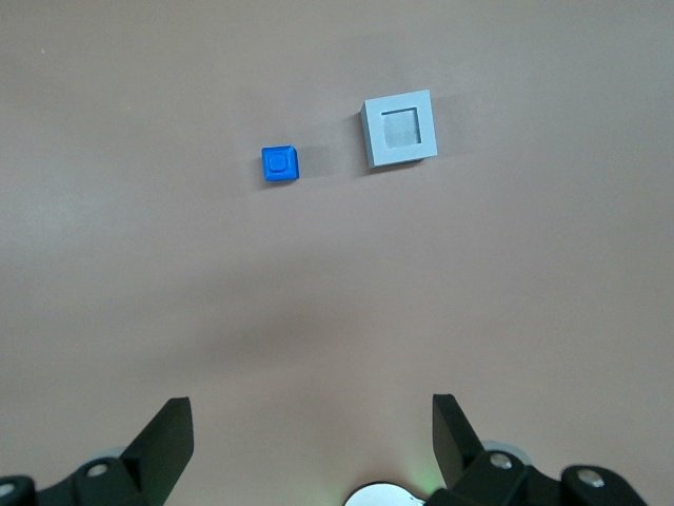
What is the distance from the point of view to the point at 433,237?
661 millimetres

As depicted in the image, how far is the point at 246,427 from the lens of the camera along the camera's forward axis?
2.287 feet

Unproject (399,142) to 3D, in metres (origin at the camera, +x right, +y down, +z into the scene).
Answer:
(0.082, -0.157, 0.574)

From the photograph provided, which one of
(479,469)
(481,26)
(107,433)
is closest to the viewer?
(479,469)

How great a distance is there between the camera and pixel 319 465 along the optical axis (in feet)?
2.332

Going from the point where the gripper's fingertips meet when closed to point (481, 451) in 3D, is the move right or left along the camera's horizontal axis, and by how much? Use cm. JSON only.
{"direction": "right", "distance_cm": 4.5}

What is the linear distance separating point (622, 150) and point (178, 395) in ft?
2.750

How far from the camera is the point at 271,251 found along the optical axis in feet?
2.159

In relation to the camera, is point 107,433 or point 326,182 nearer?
point 326,182

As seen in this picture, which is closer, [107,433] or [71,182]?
[71,182]

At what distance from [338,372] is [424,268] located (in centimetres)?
22.8

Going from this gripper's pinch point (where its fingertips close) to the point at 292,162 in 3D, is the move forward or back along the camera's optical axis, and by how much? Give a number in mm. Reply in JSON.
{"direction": "forward", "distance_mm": 414}

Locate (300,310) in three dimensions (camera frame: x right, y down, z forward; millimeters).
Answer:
(-68, 94, 671)

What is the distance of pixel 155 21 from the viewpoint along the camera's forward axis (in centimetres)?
60.6

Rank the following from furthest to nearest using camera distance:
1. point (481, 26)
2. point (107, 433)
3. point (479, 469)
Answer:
point (107, 433) > point (481, 26) > point (479, 469)

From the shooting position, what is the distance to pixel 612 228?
663mm

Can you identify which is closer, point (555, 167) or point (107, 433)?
point (555, 167)

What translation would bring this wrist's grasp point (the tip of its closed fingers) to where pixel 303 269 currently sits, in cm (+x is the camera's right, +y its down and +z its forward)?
(-5.2, -2.8, 50.8)

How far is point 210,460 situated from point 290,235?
42.0cm

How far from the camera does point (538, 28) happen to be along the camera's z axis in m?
0.620

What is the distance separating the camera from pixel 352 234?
65.7cm

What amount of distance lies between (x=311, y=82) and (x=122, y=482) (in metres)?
0.616

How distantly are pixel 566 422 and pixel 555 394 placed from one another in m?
0.057

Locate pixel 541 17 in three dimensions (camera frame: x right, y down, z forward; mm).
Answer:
(308, -363, 618)

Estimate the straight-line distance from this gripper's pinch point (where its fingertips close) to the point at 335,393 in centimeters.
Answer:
56.8

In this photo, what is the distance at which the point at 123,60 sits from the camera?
0.613 metres

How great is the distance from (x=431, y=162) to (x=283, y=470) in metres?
0.584
